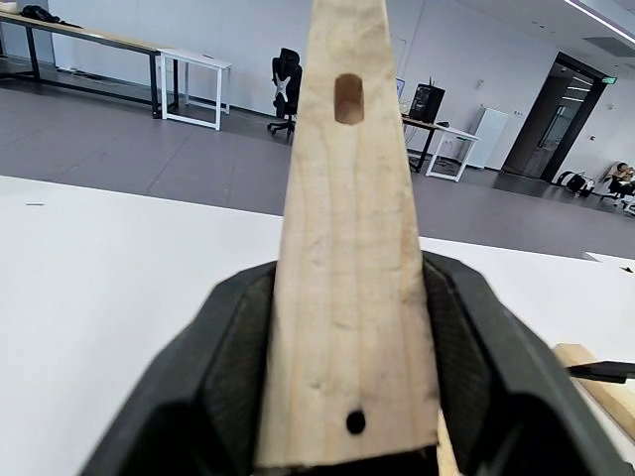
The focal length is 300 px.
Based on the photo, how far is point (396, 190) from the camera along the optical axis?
0.292 feet

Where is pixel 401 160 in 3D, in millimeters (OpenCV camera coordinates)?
(22, -29, 93)

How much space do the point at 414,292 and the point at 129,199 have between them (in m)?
0.499

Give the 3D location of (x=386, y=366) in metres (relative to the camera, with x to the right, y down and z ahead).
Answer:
(0.013, 0.026, 0.069)

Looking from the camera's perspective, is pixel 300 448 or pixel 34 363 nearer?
pixel 300 448

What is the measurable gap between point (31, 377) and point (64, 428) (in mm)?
55

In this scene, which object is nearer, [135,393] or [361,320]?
[135,393]

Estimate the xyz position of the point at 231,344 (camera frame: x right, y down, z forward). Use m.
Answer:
(-0.019, 0.018, 0.058)

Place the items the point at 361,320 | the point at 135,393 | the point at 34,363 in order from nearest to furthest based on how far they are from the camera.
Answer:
the point at 135,393 < the point at 361,320 < the point at 34,363

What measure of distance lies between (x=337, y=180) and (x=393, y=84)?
42 mm

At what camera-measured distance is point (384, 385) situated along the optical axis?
0.222 ft

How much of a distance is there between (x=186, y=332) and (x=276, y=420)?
0.028 meters

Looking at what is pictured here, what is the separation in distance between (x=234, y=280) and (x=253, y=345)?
17mm

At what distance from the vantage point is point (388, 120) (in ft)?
0.322

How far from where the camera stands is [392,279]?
78mm

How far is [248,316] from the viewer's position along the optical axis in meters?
0.066

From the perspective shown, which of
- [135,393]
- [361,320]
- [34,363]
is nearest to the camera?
[135,393]

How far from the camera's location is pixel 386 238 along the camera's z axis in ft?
0.272

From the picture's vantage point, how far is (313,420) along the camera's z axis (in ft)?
0.213

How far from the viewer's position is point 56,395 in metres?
0.215

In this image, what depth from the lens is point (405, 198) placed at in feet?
0.288

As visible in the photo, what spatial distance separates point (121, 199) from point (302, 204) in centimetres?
46.8
